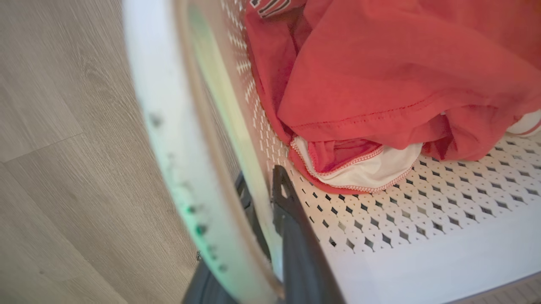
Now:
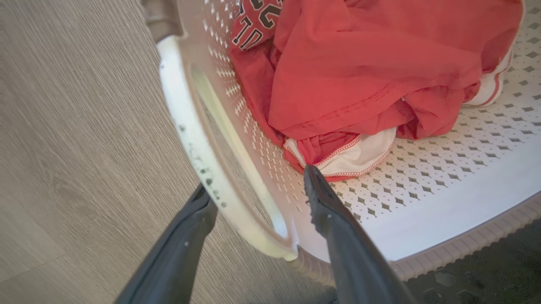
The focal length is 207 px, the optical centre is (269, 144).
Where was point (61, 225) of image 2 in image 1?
[84, 106]
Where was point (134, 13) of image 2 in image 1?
out of view
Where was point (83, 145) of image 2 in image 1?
[113, 40]
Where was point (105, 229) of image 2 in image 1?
[118, 113]
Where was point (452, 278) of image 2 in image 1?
hidden
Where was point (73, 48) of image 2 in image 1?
out of view
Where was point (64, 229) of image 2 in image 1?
[86, 109]
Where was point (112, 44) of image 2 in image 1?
out of view
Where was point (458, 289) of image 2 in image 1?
hidden
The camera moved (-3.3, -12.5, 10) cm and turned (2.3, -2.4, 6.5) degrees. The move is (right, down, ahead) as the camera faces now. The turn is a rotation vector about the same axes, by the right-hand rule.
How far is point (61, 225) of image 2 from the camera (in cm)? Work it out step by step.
Same point in image 1: (84, 106)
Lens distortion: too large to triangulate
Depth ≈ 25.9 cm
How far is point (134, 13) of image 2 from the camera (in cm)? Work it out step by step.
Same point in image 1: out of view, so can't triangulate
Depth ≈ 20.6 cm
